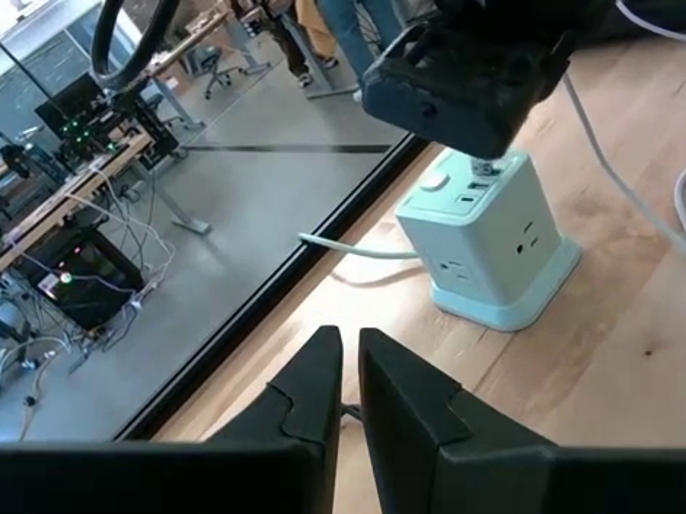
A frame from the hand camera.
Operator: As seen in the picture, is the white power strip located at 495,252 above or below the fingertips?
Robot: Above.
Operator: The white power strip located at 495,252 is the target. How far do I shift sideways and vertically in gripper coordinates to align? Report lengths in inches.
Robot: Right by 3.8 in / down by 1.2 in.
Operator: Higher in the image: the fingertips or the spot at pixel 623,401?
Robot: The fingertips.
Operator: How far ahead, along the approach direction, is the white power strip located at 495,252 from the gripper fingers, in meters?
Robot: 0.159 m.
